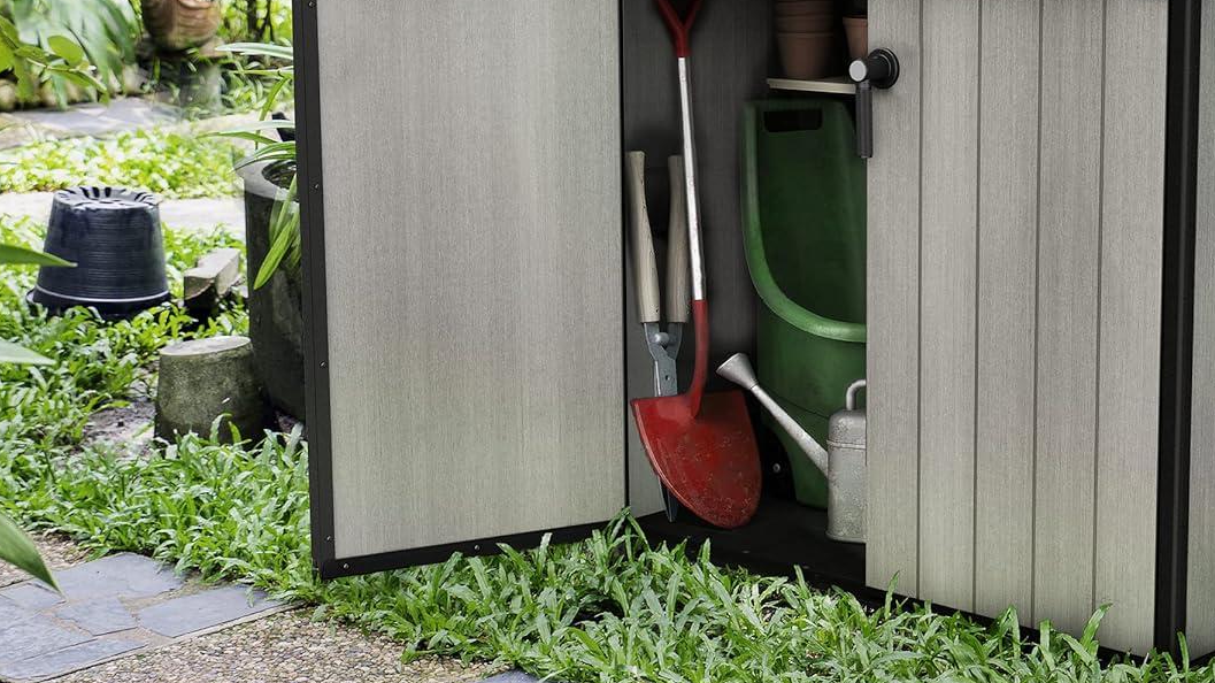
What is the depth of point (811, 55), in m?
3.820
